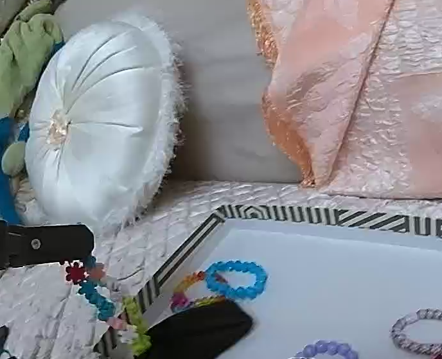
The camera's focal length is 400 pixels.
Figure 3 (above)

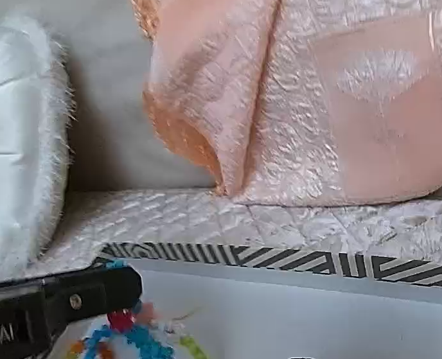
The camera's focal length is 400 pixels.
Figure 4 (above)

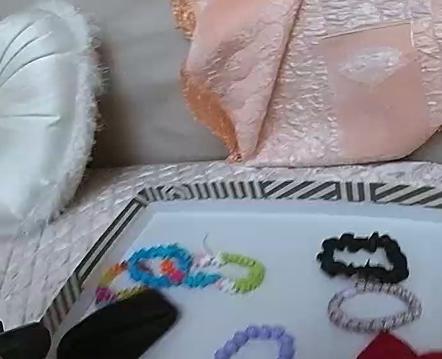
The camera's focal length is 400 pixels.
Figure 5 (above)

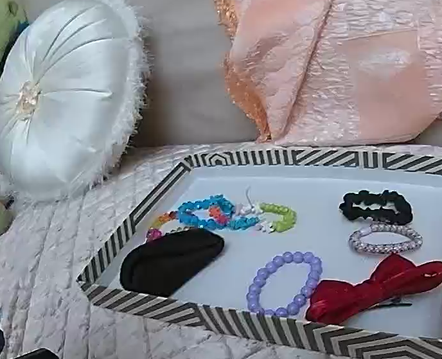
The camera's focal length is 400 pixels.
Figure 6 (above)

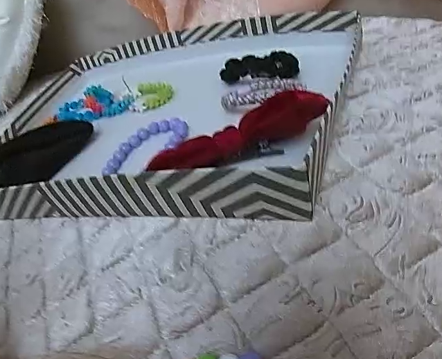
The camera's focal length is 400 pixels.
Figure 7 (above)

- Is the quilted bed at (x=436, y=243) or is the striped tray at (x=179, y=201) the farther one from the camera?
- Of the quilted bed at (x=436, y=243) and the striped tray at (x=179, y=201), the camera is farther from the striped tray.
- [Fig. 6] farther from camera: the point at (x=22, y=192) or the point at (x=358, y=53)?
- Seen from the camera, of the point at (x=22, y=192) and the point at (x=358, y=53) the further one is the point at (x=22, y=192).
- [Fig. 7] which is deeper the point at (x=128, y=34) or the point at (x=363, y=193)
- Of the point at (x=128, y=34) and the point at (x=363, y=193), the one with the larger depth is the point at (x=128, y=34).
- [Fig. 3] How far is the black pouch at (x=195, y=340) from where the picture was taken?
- The camera sees the black pouch at (x=195, y=340) at a depth of 11.8 inches.
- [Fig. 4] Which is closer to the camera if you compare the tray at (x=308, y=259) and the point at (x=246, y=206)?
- Measured from the camera, the closer of the tray at (x=308, y=259) and the point at (x=246, y=206) is the tray at (x=308, y=259).
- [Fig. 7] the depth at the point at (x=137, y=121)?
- The estimated depth of the point at (x=137, y=121) from the camera is 13.3 inches.
